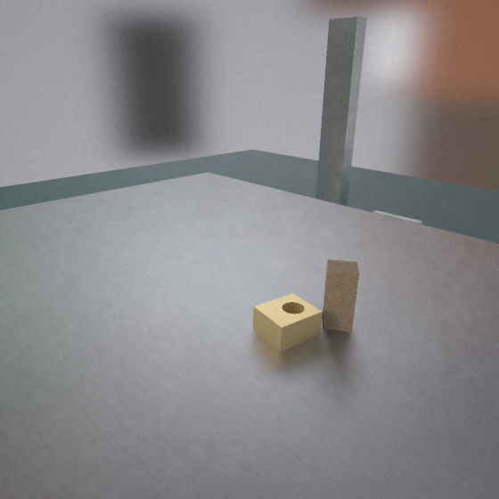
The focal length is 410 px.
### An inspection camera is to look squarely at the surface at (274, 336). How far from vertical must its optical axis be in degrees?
90

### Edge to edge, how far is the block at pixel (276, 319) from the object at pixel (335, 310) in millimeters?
10

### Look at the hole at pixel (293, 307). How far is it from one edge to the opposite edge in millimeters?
27

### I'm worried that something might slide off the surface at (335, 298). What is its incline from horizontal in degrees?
90

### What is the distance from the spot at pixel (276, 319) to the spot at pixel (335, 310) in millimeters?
76

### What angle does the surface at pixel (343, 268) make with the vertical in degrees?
88

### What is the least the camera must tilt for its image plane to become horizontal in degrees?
67

